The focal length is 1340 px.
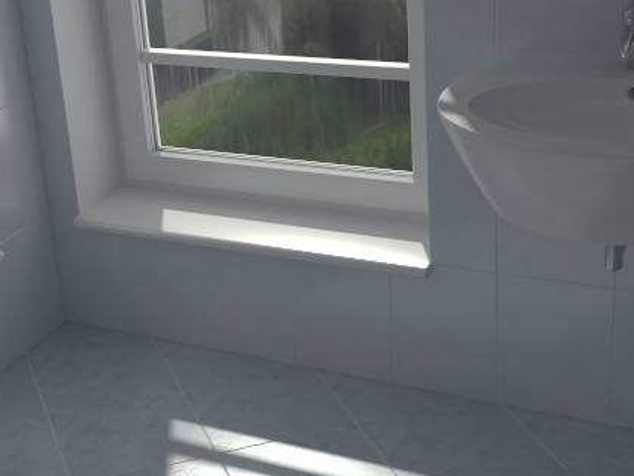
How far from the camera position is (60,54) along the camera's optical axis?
3.30 meters

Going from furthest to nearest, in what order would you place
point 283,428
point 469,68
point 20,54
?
point 20,54 → point 283,428 → point 469,68

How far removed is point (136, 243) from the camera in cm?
342

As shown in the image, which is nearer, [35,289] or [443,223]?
[443,223]

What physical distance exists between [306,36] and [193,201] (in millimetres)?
565

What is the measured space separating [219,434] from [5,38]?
111 centimetres

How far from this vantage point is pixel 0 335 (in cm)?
338

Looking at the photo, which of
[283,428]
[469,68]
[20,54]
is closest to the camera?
[469,68]

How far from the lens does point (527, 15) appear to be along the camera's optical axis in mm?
2753

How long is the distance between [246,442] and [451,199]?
2.34 ft

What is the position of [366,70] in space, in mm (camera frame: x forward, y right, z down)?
(3182, 114, -396)

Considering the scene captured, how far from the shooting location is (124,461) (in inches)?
118

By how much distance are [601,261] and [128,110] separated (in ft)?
4.28

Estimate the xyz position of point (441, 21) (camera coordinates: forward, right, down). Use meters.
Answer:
(2.83, 0.26, -0.45)

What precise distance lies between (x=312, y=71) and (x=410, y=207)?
403 mm

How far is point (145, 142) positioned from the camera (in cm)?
353

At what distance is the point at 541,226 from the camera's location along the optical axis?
2.44 meters

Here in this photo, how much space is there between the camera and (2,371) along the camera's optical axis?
340 cm

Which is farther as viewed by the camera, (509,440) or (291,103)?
(291,103)

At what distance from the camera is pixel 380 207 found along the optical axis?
330 centimetres

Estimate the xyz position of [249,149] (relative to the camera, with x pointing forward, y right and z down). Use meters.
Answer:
(3.42, -0.17, -0.23)

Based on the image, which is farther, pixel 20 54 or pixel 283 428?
pixel 20 54

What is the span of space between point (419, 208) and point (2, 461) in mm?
1154
